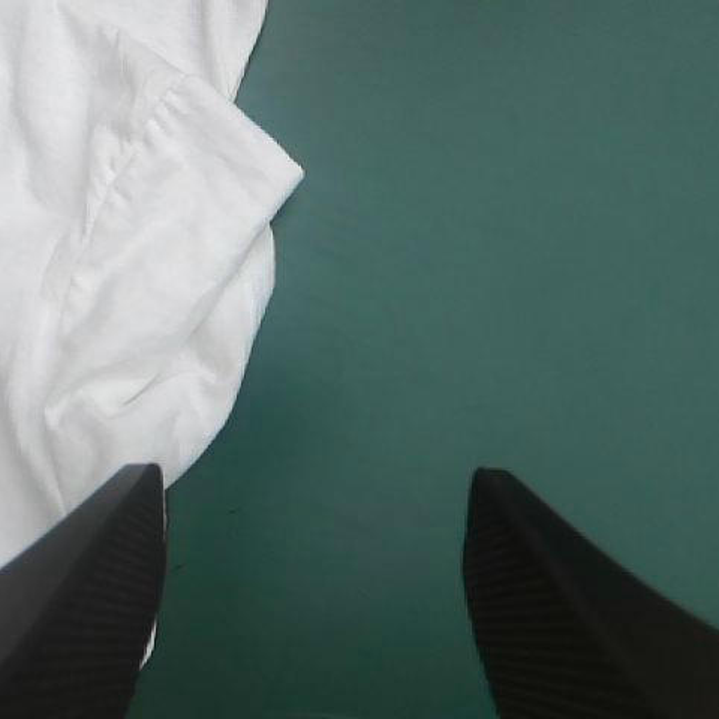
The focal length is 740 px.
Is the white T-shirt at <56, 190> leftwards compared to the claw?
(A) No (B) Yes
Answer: B
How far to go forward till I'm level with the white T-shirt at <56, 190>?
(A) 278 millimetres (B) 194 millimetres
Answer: B
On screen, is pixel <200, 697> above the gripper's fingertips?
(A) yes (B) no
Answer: B
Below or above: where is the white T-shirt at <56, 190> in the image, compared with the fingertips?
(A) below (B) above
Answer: B
